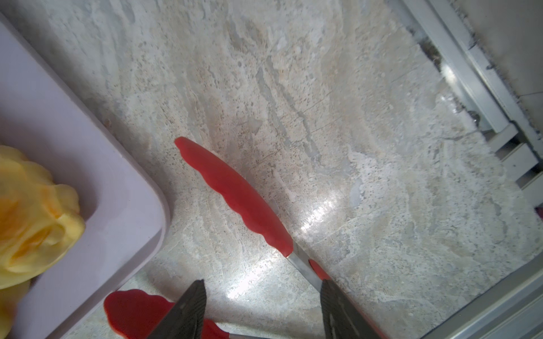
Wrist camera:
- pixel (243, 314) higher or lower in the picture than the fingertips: lower
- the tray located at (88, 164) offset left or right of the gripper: 118 millimeters left
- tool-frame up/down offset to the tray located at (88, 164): 40 millimeters up
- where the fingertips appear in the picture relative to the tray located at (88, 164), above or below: below
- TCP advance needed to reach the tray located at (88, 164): 63 millimeters
